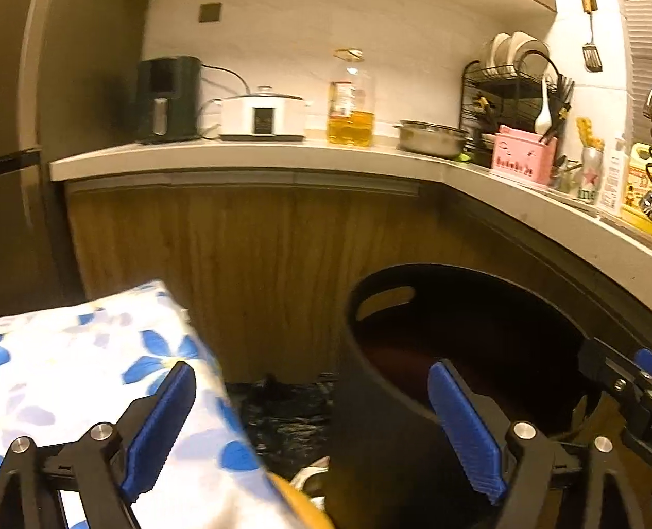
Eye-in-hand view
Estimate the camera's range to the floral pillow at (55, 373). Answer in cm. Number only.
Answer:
20.6
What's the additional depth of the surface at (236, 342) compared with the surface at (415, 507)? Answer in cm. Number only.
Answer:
68.3
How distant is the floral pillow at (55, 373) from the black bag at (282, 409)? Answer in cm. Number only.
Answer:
65.0
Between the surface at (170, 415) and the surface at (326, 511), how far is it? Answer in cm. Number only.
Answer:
32.7
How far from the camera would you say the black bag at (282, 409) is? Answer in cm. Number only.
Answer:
77.4
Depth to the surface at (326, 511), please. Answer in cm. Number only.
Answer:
29.2
